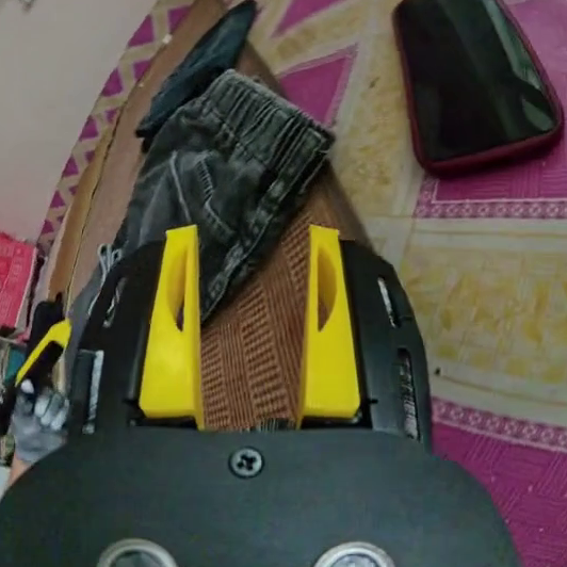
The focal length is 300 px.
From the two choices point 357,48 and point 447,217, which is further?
point 357,48

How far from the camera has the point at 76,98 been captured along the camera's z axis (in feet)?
5.232

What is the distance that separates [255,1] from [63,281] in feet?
4.518

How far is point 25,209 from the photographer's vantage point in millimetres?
2275

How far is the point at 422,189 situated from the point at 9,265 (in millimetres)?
3702

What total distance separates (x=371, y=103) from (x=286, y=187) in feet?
0.373

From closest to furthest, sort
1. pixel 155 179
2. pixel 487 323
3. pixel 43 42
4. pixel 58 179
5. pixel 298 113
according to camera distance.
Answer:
1. pixel 487 323
2. pixel 298 113
3. pixel 155 179
4. pixel 43 42
5. pixel 58 179

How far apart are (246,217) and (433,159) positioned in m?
0.158

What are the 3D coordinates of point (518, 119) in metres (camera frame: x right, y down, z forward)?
(0.148, -0.091, 0.136)

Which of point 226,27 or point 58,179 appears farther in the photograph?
point 58,179

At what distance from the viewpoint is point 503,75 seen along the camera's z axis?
142mm

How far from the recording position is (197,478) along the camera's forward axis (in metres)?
0.049

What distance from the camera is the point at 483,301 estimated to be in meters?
0.157

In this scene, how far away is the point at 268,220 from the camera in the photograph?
250mm

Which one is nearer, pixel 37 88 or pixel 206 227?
pixel 206 227

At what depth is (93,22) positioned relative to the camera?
1198 millimetres

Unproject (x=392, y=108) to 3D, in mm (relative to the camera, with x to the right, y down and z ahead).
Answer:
(97, -144, 220)

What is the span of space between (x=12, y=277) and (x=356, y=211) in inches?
141.13

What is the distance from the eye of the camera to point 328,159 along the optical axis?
25.8cm

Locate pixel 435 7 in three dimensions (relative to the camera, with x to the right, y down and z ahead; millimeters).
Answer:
(147, -236, 179)

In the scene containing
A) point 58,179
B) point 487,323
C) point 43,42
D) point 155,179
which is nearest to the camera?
point 487,323

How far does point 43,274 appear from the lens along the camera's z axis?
2586 mm

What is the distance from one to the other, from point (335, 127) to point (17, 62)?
250.7cm
